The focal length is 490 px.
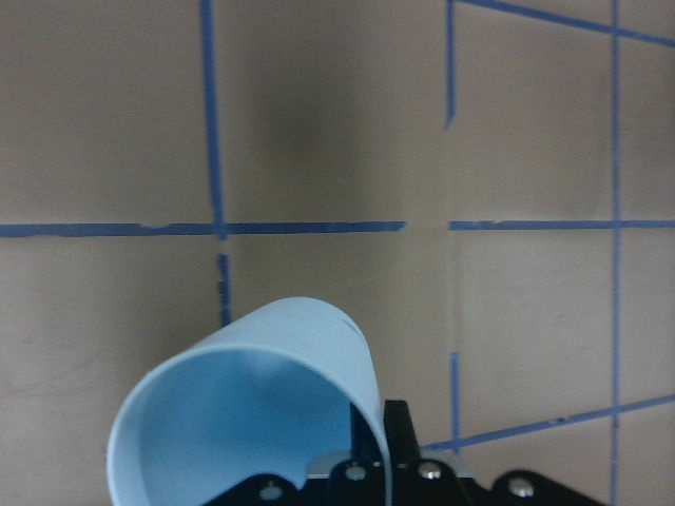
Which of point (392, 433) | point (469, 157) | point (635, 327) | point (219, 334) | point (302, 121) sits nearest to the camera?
point (392, 433)

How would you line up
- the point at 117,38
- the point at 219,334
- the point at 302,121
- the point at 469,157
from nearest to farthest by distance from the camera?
the point at 219,334, the point at 117,38, the point at 302,121, the point at 469,157

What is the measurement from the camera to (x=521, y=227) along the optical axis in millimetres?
553

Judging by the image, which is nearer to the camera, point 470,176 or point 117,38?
point 117,38

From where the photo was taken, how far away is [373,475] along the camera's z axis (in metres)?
0.112

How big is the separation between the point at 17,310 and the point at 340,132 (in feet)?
1.005

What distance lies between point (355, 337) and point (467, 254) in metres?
0.349

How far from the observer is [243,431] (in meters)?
0.189

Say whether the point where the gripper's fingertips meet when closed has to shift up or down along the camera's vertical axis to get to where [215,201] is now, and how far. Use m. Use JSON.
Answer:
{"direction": "up", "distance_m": 0.103}

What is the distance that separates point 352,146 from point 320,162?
0.038m

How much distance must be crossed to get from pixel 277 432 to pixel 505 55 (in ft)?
1.586

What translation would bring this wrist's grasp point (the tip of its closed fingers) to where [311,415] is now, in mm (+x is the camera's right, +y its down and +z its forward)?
(-25, 11, 47)

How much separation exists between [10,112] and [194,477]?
33.2cm

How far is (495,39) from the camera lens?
52.2cm

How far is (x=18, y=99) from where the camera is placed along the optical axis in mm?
363

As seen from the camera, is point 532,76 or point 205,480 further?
point 532,76

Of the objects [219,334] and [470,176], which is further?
[470,176]

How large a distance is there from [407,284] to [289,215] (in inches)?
5.64

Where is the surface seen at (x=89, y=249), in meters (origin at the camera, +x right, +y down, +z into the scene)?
(-0.200, -0.005, 0.389)

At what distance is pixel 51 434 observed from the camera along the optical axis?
38.8 centimetres

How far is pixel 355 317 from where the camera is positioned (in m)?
0.481

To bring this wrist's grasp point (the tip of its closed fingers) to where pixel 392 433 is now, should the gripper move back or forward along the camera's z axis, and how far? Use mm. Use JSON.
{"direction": "back", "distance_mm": 25}

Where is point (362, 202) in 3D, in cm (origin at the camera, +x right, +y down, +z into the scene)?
(2.1, -5.1, 47.5)

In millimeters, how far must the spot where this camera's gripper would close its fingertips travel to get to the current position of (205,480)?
61

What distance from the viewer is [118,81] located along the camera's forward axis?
0.387m

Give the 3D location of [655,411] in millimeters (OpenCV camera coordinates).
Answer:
(430, 214, 664)

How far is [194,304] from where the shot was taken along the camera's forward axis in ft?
1.387
